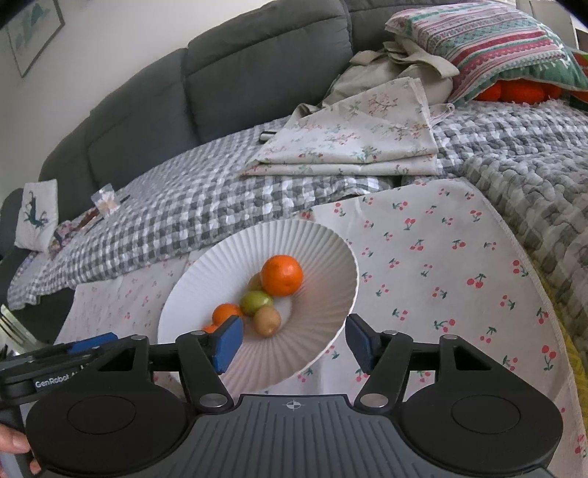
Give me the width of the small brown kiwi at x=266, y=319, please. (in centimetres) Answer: 2.6 centimetres.
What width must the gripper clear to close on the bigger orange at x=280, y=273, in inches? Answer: 1.6 inches.
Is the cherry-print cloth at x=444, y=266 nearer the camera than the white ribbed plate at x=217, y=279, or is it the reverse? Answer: The cherry-print cloth.
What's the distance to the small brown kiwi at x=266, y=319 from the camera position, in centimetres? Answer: 24.2 centimetres.
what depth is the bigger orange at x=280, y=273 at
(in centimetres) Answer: 25.5 centimetres.
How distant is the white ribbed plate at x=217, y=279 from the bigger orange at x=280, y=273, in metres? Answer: 0.100 metres.
